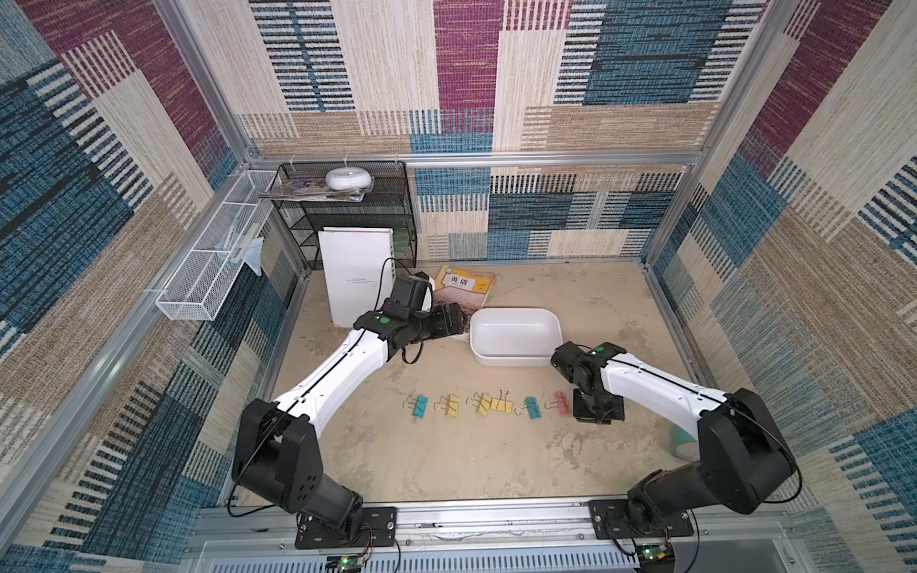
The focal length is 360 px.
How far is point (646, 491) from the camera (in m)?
0.641
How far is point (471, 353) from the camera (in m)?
0.945
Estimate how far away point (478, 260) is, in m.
1.260
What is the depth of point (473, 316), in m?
1.009
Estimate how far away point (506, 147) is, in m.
0.958
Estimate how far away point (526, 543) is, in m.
0.737
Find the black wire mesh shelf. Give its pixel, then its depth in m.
(387, 205), 1.100 m
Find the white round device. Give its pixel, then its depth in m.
(346, 178), 0.875 m
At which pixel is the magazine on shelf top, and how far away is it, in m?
(316, 189), 0.920 m
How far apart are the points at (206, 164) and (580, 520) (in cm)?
113.1
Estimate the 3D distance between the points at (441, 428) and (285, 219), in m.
0.770
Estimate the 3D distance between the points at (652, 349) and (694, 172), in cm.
49.6
